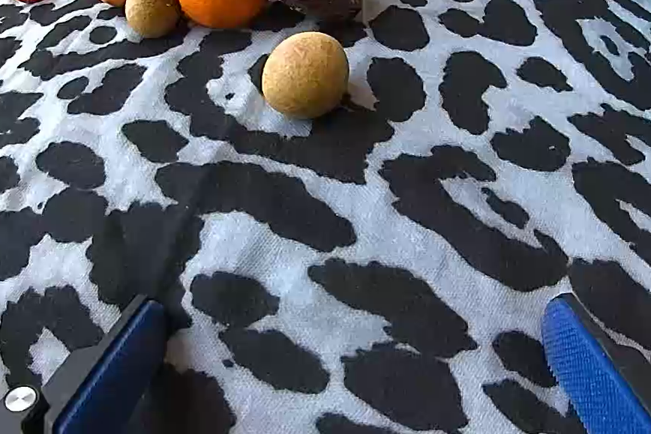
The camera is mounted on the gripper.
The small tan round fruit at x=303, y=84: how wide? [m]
0.027
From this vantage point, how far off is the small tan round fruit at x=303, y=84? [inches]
5.4
